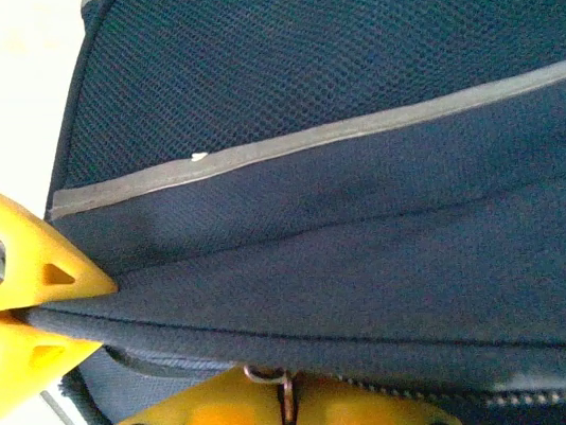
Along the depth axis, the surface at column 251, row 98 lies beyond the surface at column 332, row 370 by 5 cm.
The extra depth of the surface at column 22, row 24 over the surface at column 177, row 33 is 24 cm.
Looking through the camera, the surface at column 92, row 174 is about 12 cm away.
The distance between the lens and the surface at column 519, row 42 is 9 cm.
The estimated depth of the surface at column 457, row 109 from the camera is 9 cm.
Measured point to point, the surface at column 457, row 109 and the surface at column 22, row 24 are 41 cm apart.
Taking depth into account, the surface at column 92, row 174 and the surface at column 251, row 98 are 5 cm apart.
